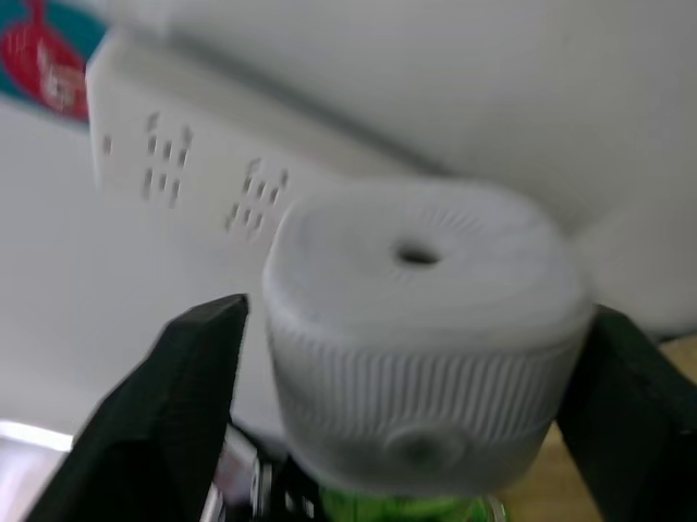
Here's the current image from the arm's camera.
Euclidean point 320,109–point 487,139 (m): 0.079
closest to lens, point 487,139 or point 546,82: point 546,82
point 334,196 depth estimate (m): 0.103
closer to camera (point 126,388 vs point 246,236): point 126,388
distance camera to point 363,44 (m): 0.172
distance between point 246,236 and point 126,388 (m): 0.149
